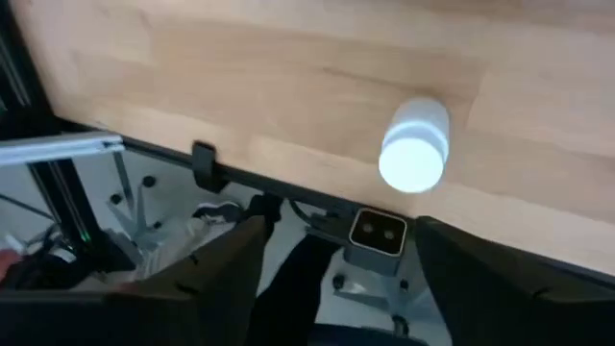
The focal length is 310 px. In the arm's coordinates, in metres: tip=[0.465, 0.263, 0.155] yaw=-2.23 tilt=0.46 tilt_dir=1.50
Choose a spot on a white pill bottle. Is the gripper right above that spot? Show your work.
White pill bottle: pixel (415, 143)
Going straight down, the gripper lands at: (404, 89)
Offset right in the picture: about 0.016 m
Offset up in the picture: about -0.005 m
Picture right, in the arm's axes = (cos(yaw), sin(yaw)) = (cos(-2.23), sin(-2.23)) = (-0.612, -0.790)
Picture up, in the arm's axes = (-sin(yaw), cos(yaw)) = (0.790, -0.612)
Move = offset right * picture right + offset up * picture up = 0.016 * (-0.612, -0.790) + (-0.005) * (0.790, -0.612) = (-0.014, -0.010) m
Target = tip + move = (0.465, 0.263) + (-0.014, -0.010) = (0.451, 0.253) m
Distance to move = sqrt((-0.014)^2 + (-0.010)^2) = 0.017 m
Lined up (within 0.02 m)? 0.017 < 0.02, so yes
